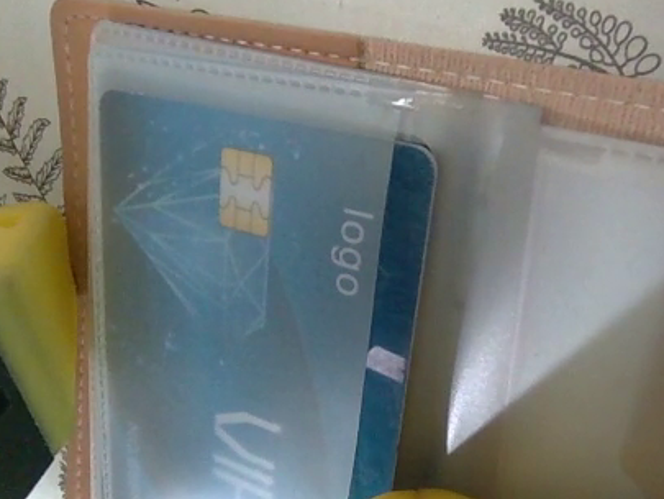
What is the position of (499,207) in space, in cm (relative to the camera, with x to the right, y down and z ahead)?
(2.1, -0.5, 7.8)

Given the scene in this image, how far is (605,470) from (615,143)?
0.137 feet

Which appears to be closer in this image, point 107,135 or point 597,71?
point 597,71

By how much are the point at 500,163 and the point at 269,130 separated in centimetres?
3.2

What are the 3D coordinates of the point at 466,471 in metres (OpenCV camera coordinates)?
(0.019, 0.032, 0.089)

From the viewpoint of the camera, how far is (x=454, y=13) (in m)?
0.080

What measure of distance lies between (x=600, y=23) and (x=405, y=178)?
1.14 inches

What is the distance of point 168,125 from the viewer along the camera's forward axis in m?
0.099

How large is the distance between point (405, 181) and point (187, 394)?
0.175ft

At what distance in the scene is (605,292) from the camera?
7.4 centimetres

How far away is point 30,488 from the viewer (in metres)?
0.106

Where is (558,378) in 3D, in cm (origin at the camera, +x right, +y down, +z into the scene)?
(2.9, 1.7, 7.9)

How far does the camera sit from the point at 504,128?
3.00 inches

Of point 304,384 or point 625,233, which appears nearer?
point 625,233

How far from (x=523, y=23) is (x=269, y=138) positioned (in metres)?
0.037

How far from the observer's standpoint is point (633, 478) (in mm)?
77

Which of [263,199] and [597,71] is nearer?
[597,71]

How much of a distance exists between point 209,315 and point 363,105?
0.135ft

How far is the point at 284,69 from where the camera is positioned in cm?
8.9

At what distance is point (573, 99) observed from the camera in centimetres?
7.3

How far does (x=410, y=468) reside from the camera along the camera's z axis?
0.092 metres
